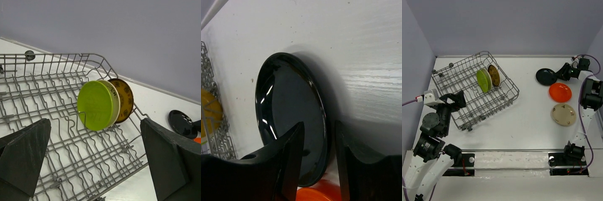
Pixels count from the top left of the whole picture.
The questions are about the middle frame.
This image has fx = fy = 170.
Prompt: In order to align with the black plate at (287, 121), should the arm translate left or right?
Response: left

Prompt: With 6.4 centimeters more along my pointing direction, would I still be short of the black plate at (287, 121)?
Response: no

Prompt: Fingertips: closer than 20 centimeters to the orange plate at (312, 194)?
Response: yes

